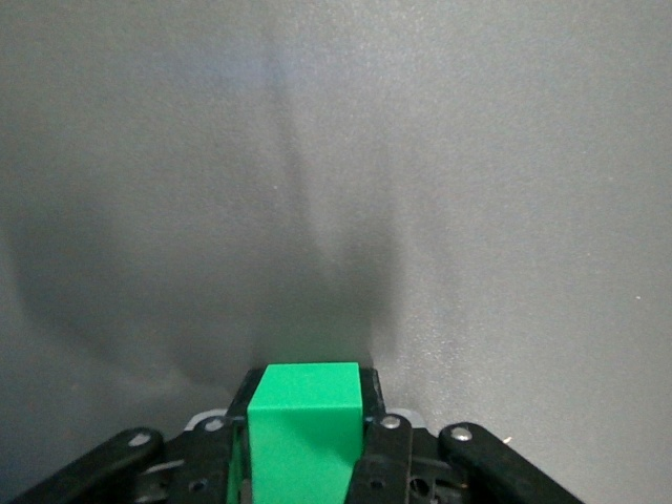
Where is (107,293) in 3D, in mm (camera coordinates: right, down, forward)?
(-87, 14, 153)

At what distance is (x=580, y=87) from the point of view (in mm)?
149

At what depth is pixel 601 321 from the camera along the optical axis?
165 mm

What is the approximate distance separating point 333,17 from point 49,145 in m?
0.109

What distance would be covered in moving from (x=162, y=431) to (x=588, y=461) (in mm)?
182

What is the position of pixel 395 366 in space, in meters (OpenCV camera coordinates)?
(0.023, 0.044, 0.164)

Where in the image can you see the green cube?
(306, 431)

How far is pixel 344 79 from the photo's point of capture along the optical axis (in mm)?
144

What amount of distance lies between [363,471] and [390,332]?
2.98 inches

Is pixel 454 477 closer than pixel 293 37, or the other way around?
pixel 454 477

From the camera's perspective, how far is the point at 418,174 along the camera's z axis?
15.1 cm

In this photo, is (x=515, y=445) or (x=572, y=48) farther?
(x=515, y=445)

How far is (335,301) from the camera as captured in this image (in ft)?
0.518

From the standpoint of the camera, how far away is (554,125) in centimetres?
15.1

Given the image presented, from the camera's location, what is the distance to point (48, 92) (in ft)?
0.457

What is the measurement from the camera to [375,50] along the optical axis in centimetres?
14.3

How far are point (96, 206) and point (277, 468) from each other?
11.1 cm

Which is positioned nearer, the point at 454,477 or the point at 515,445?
the point at 454,477
